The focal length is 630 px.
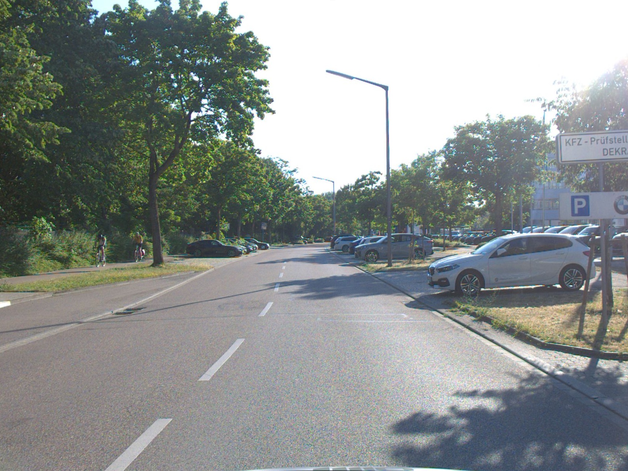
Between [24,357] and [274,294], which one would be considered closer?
[24,357]

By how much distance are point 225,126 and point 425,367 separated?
1007 inches

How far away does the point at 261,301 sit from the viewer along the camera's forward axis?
1640cm

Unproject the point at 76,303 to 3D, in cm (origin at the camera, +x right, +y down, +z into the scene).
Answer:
(-642, 175, 1734)

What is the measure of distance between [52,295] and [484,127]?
25.8 metres

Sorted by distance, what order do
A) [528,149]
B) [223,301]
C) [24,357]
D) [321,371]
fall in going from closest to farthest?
1. [321,371]
2. [24,357]
3. [223,301]
4. [528,149]

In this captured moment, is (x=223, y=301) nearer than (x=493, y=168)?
Yes

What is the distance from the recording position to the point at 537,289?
54.7ft

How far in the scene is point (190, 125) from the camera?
112ft

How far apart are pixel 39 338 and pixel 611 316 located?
10.1 meters

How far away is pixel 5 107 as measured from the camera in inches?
622

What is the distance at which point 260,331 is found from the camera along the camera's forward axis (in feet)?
35.6

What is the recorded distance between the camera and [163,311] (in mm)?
15482

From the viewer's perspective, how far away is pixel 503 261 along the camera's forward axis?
16005mm

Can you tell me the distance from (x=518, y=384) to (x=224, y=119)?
27.2 m

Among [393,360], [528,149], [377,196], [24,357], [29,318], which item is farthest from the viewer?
[377,196]

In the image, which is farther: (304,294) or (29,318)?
(304,294)

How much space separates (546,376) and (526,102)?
646 centimetres

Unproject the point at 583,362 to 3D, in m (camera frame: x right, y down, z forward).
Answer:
(3.34, 1.50, 7.79)

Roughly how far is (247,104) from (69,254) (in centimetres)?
1216

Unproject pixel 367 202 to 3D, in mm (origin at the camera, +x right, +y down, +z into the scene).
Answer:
(4448, -2586, 52436)

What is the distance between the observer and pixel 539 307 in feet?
42.4

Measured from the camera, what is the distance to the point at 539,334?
9.43 m
